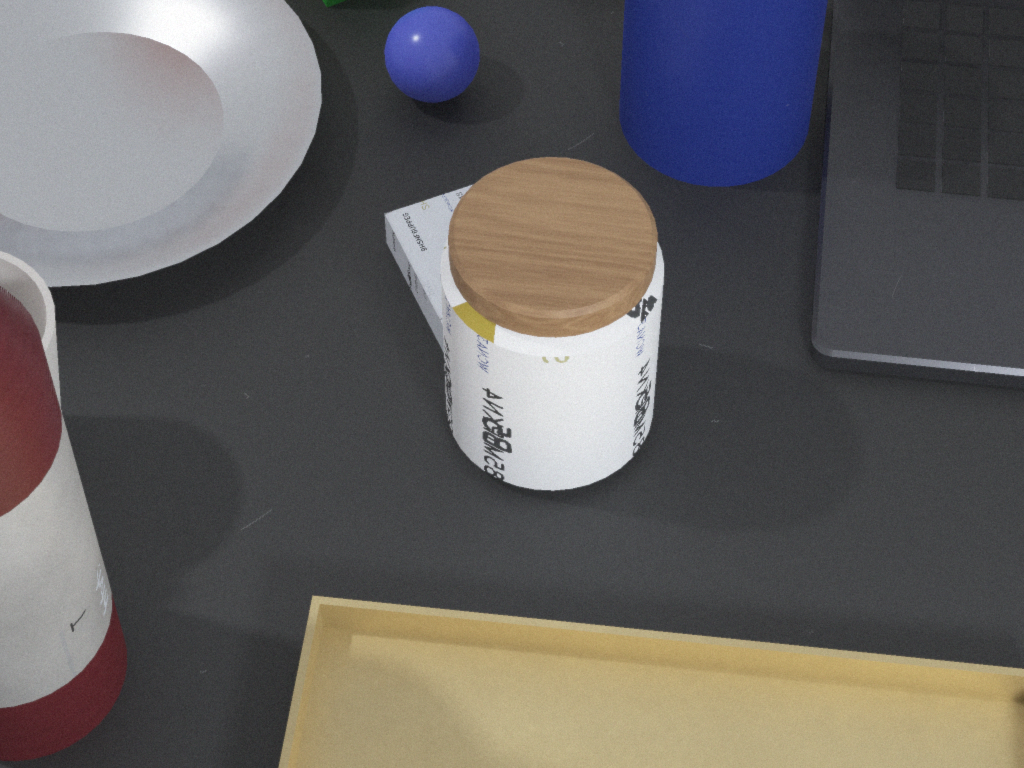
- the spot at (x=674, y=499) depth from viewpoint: 89.3 centimeters
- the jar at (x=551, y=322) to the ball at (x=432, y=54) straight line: 21.7 centimeters
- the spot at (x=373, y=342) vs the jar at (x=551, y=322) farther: The spot at (x=373, y=342)
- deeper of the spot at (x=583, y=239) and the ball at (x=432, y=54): The ball at (x=432, y=54)
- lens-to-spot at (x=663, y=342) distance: 93.8 centimeters
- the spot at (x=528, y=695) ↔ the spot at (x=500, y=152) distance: 26.6 centimeters
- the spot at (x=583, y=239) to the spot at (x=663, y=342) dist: 12.4 centimeters
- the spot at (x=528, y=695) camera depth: 84.0 centimeters
